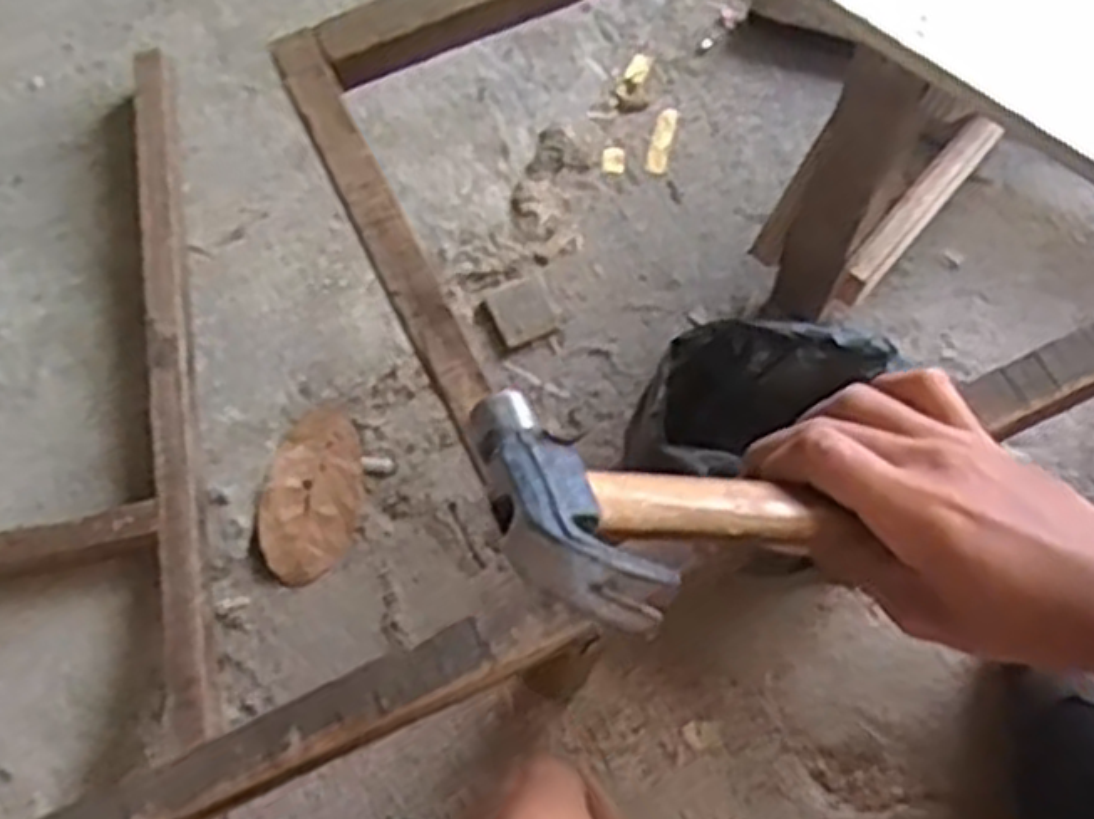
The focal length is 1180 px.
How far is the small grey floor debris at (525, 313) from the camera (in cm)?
83.7
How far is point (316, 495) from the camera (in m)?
0.780
